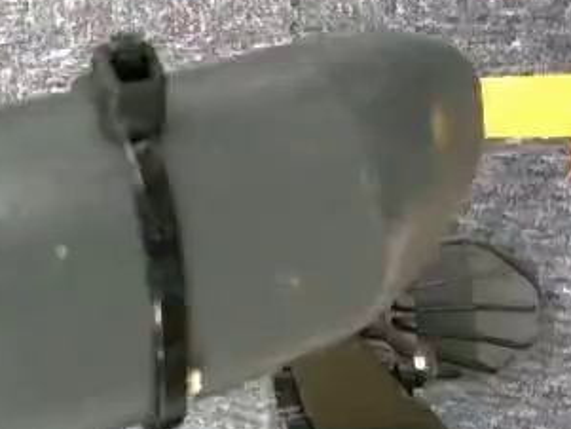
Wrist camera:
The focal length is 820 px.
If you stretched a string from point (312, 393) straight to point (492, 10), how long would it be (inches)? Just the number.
12.9
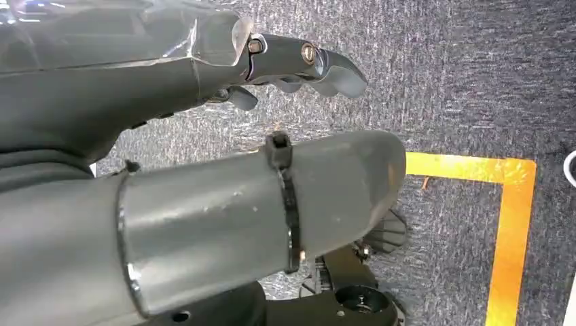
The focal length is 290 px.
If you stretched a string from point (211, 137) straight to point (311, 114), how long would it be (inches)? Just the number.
10.9
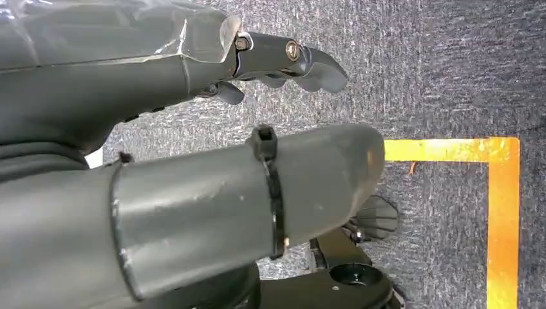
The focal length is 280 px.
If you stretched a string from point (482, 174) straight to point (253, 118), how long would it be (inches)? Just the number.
19.3
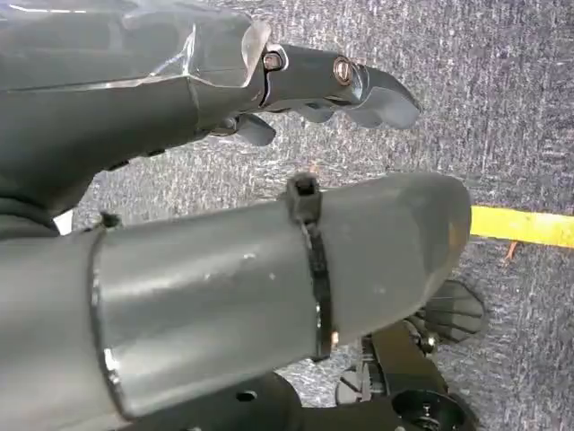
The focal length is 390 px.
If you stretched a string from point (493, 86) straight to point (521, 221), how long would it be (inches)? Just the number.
7.6
